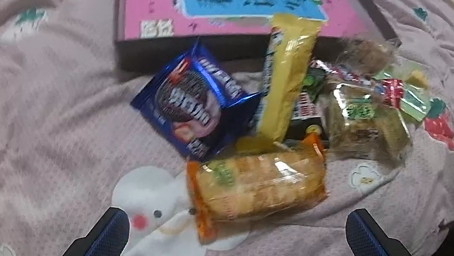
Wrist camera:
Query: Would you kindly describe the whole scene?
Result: Several packaged snacks are grouped together on a pale, patterned cloth, including a blue packet, a long yellow one and a clear and orange one. Behind them is a dark-edged object with a pink printed surface. The dark tips of a gripper show at the lower left and right.
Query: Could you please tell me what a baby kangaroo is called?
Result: A joey
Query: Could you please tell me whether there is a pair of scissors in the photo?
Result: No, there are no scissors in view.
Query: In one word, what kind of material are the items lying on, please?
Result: Fabric
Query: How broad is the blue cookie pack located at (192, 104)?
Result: Approx. 71 millimetres
